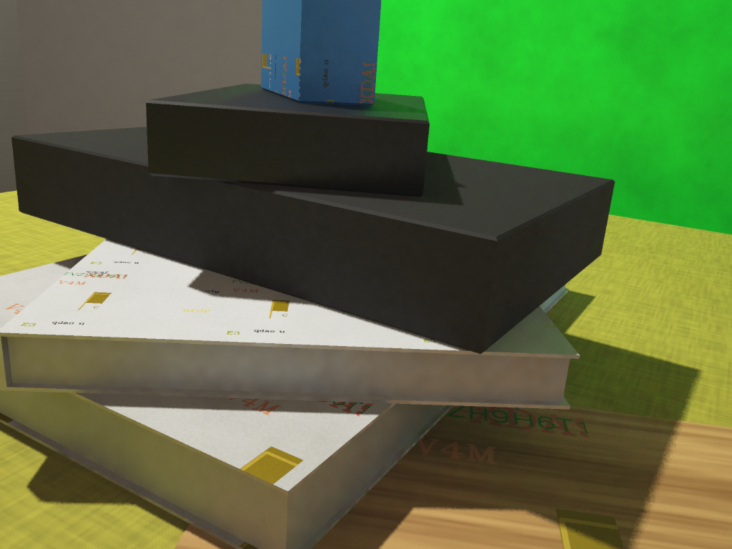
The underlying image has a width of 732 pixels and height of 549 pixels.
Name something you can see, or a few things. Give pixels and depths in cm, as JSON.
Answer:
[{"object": "box", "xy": [289, 141], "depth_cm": 19.2}]

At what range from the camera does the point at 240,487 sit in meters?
0.15

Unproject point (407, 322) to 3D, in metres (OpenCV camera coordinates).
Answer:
(0.011, 0.013, 0.176)

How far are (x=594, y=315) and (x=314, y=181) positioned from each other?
170 millimetres

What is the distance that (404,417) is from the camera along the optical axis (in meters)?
0.18

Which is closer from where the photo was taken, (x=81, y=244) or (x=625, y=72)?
(x=81, y=244)

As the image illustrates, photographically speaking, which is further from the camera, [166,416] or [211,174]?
[211,174]

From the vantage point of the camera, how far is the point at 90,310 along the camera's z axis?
0.579 feet

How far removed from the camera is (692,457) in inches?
7.74

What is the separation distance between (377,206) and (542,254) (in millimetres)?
50

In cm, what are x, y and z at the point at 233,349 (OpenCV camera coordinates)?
(-3.3, 1.9, 16.7)

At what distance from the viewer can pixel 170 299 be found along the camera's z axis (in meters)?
0.19

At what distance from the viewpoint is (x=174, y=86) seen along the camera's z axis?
3.40 m

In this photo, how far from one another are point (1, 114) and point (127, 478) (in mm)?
1042

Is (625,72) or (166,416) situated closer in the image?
(166,416)

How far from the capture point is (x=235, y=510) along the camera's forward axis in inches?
5.84

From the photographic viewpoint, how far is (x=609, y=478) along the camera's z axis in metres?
0.18

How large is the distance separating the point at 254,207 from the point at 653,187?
1.820ft
